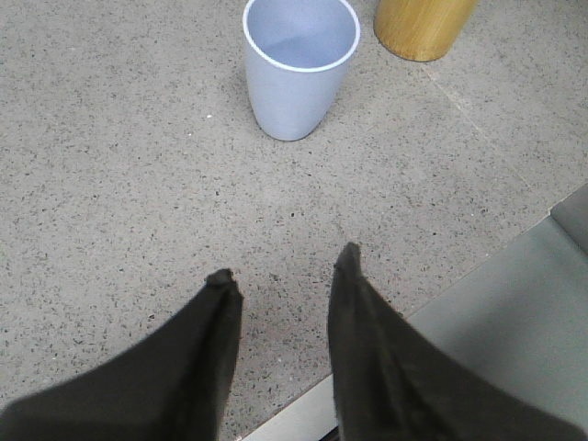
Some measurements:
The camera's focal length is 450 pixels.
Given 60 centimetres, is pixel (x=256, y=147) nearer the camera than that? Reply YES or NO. YES
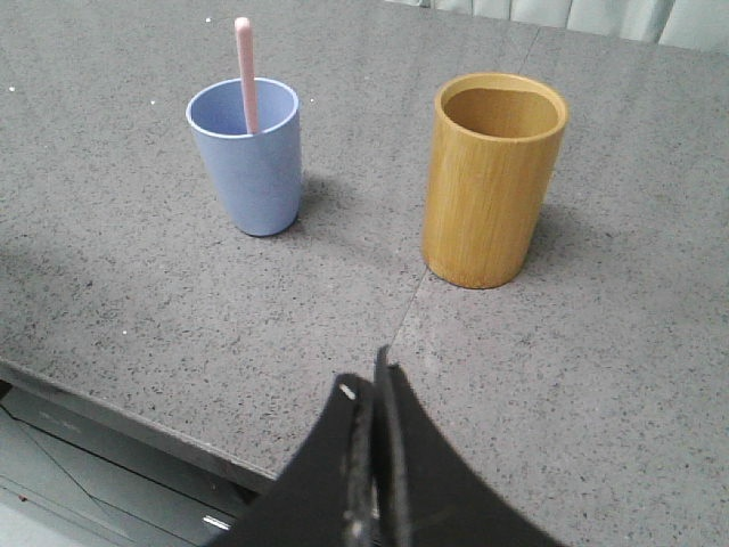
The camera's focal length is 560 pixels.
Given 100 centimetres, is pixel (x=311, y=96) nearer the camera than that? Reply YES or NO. YES
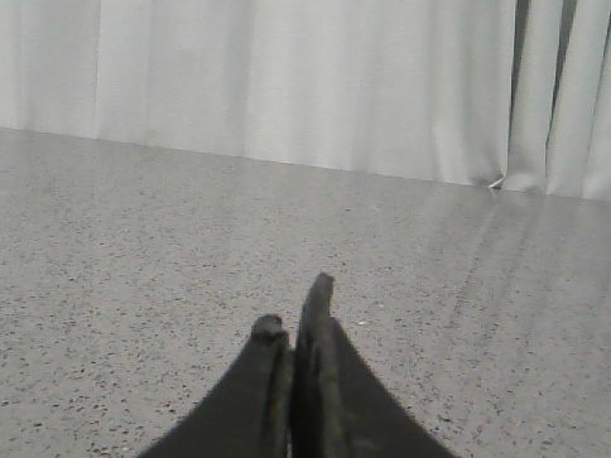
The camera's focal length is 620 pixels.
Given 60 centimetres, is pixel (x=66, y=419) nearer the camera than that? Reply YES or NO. YES
